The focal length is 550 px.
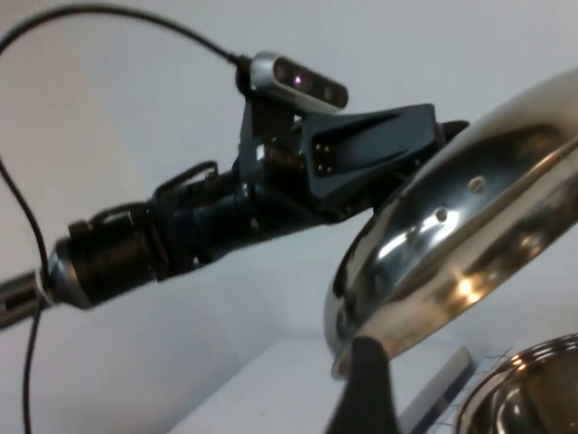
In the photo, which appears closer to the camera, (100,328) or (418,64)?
(418,64)

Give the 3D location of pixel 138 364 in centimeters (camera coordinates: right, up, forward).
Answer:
(-31.9, -29.2, 118.1)

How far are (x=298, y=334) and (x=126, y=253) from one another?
836 mm

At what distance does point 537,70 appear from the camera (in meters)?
0.611

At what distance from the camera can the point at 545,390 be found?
0.589 metres

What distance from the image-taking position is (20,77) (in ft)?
3.613

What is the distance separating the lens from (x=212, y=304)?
4.419 ft

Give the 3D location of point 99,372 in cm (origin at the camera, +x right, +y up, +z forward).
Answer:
(-38.4, -29.6, 113.1)

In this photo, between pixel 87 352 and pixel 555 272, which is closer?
pixel 555 272

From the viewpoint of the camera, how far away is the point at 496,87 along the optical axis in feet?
2.144

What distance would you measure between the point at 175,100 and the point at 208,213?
738 mm

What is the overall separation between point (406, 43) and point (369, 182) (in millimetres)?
477

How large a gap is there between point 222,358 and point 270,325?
0.530 ft

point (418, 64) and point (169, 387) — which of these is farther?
point (169, 387)

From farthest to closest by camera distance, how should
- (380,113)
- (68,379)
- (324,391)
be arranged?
1. (68,379)
2. (324,391)
3. (380,113)

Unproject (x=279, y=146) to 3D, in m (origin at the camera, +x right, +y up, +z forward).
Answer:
(-0.004, 0.046, 0.307)

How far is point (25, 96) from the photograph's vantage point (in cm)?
110.6

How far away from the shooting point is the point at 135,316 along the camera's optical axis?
3.883 feet

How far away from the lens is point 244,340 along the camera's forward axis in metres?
1.348

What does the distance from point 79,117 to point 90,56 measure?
5.09 inches

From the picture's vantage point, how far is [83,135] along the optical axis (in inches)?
46.16

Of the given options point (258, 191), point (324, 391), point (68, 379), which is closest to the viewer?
point (258, 191)

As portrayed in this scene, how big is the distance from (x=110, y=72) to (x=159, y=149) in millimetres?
184
